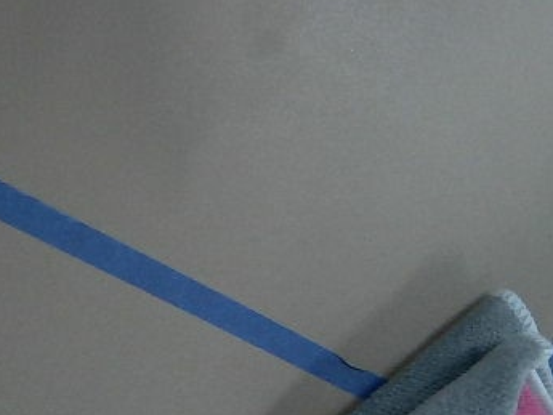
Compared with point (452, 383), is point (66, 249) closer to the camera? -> Yes.
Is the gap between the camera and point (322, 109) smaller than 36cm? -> Yes.
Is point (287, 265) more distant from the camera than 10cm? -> Yes.
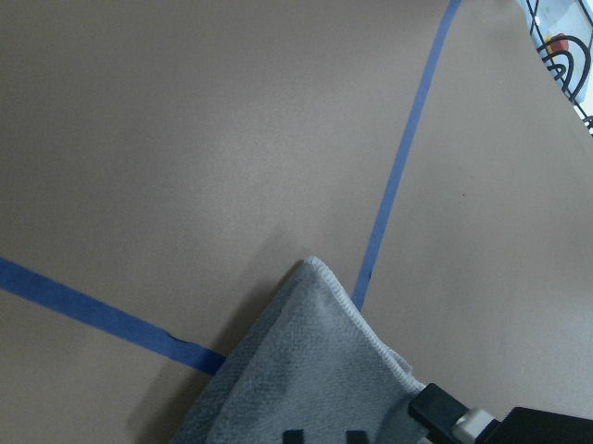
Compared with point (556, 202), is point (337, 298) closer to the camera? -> Yes.
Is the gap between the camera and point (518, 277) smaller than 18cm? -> No.
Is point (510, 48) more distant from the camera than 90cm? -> No.
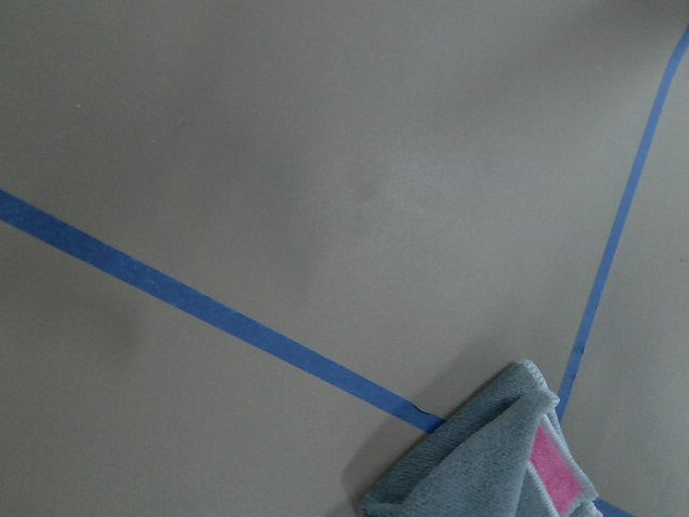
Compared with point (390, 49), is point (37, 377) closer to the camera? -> Yes.
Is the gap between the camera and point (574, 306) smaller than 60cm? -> Yes.
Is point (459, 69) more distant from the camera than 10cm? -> Yes.
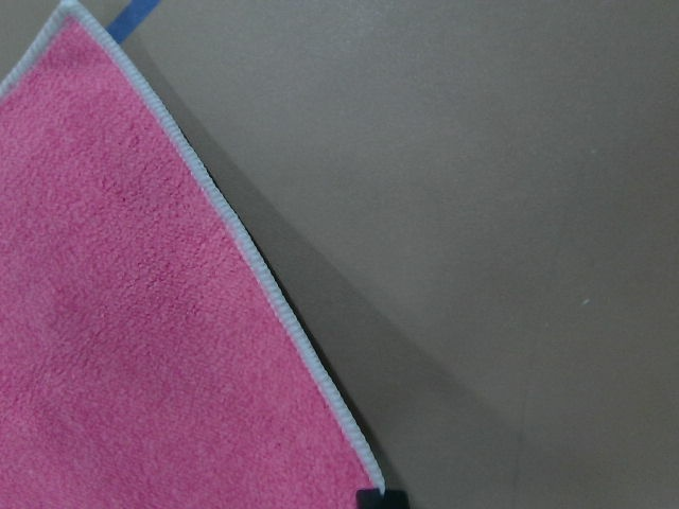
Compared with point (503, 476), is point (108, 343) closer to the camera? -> No.
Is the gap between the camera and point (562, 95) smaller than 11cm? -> No.
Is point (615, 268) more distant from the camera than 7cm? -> Yes.
